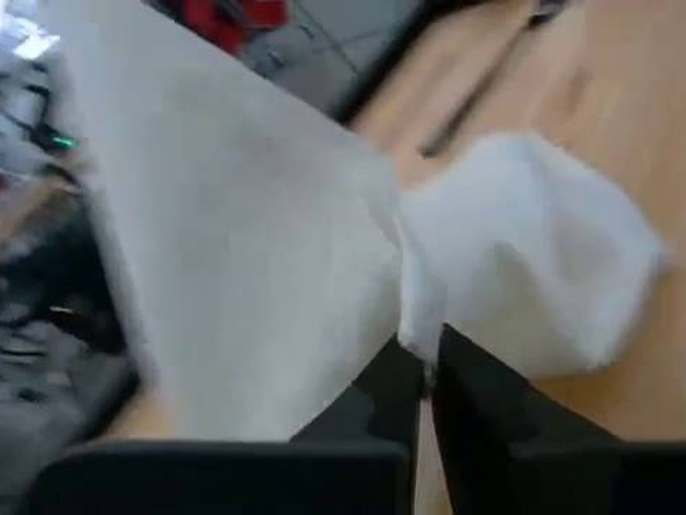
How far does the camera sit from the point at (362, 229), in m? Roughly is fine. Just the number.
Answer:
0.13
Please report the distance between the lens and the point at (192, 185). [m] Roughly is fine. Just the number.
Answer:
0.14
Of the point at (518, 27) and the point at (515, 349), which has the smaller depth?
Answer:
point at (515, 349)
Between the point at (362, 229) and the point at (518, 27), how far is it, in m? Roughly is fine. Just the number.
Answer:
0.32
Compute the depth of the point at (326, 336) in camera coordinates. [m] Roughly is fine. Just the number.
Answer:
0.13
